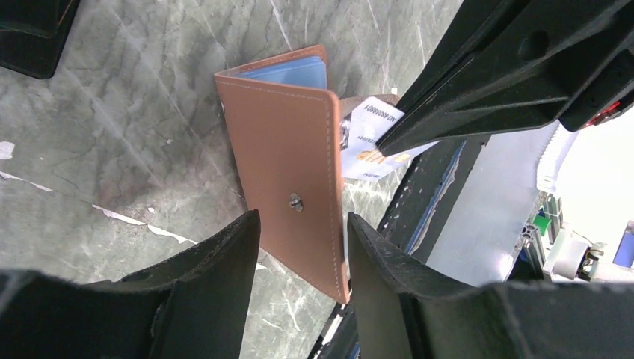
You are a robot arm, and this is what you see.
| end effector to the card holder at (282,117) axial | 0.9 inches |
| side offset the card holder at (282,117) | left: 0.3 inches |
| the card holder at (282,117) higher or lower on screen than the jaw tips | higher |
